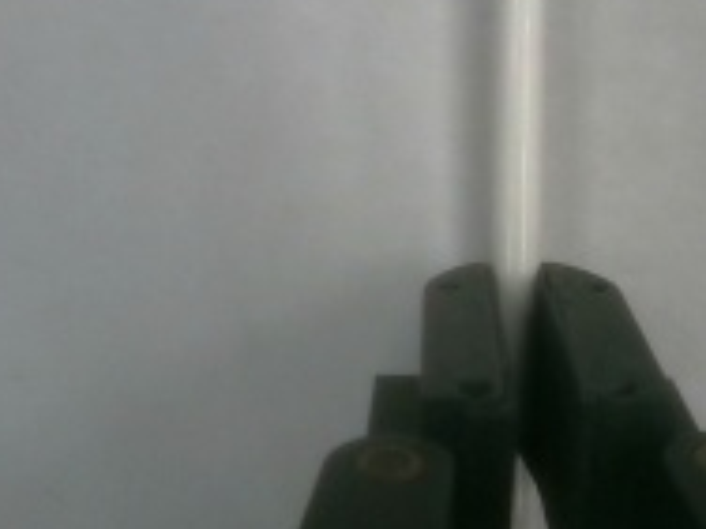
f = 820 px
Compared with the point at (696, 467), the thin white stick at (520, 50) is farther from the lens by 0.05 metres.
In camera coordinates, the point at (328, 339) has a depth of 0.12 metres.
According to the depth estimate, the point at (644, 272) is 0.11 metres from the camera.
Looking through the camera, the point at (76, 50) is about 0.11 metres away.
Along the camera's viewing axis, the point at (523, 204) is 0.11 metres out.
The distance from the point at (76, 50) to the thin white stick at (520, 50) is 0.06 metres.
